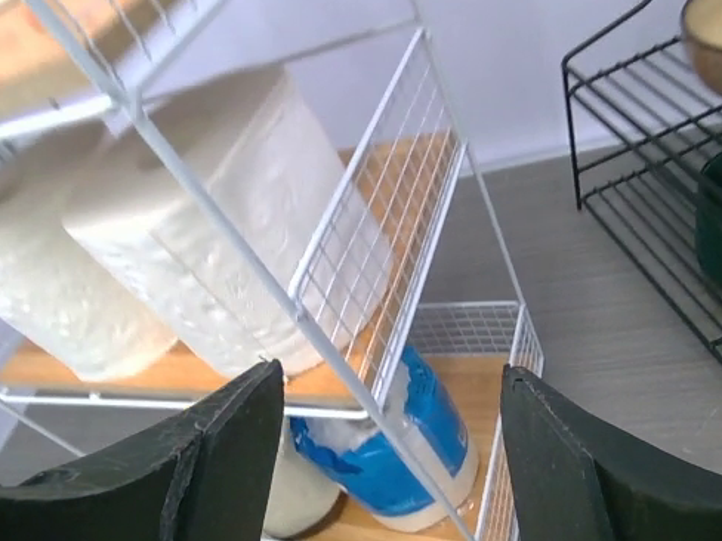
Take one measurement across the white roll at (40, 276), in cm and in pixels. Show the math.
Real span ~ 12.8 cm
Edges: (2, 164), (74, 372)
Apparent span = sqrt((74 - 2)**2 + (372 - 164)**2) = 220 px
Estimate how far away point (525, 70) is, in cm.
65.7
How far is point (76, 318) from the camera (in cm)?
29.6
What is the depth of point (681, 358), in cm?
47.5
